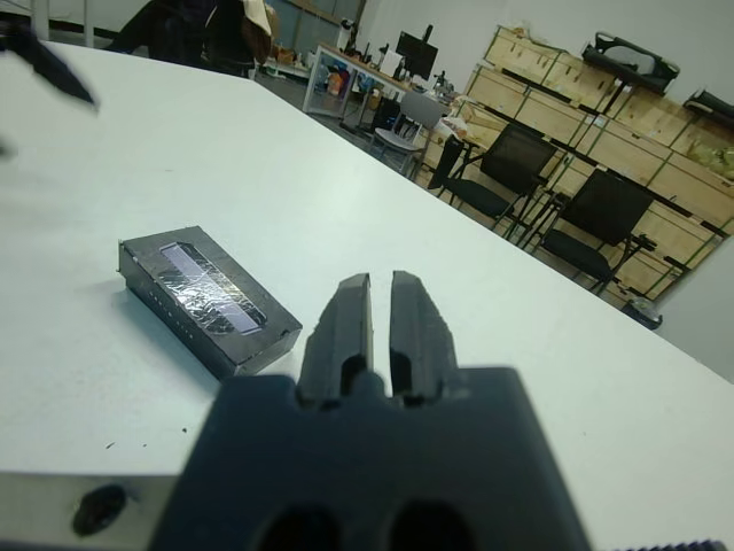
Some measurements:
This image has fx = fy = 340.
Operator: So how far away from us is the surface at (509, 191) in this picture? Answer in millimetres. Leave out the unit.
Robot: 2531
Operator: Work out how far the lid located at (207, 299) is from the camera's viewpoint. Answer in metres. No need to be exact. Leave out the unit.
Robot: 0.22
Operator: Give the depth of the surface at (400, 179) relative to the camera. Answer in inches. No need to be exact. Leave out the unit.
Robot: 27
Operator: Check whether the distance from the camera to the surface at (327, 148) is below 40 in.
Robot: yes
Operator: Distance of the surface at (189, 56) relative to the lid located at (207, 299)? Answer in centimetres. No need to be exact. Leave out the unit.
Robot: 233
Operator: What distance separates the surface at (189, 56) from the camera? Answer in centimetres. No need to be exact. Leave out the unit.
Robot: 188
